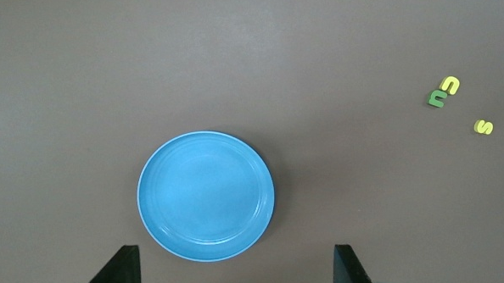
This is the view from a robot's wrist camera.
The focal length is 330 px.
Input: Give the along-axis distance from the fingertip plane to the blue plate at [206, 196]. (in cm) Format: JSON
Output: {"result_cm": 32.3}
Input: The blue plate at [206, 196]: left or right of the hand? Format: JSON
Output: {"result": "left"}
